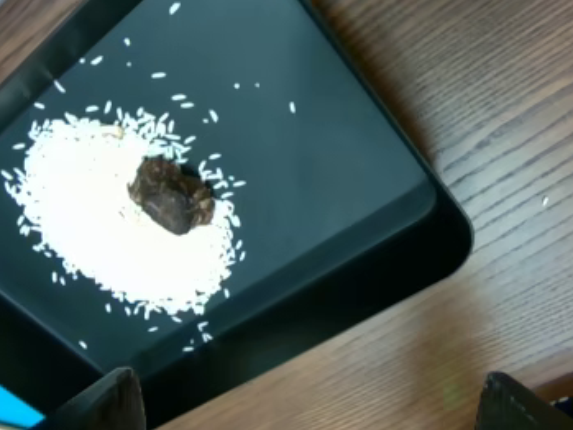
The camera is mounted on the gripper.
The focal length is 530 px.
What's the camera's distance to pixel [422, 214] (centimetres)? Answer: 27.6 cm
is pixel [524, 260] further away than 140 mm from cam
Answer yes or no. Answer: yes
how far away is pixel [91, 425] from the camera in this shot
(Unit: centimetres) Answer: 7.5 cm
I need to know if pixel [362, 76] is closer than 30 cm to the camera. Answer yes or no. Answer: yes
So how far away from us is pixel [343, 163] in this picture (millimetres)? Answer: 265 mm
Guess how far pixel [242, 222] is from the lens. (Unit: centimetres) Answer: 28.8 cm
